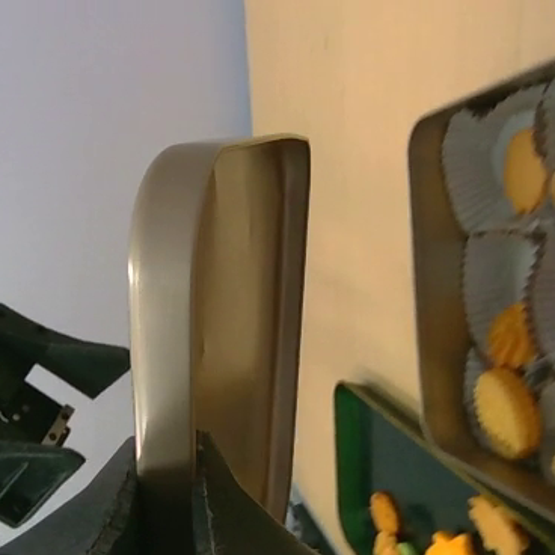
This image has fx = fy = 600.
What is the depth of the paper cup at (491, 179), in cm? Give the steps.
True size ≈ 5.7 cm
Edge pixels: (491, 227), (493, 109)
Size in the image = √((493 - 491)² + (227 - 109)²) = 118 px
Depth = focal length × true size / size in the image = 600 × 5.7 / 118 = 29.0 cm
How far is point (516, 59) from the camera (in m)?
0.30
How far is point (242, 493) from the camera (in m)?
0.10
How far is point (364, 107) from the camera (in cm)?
47.3
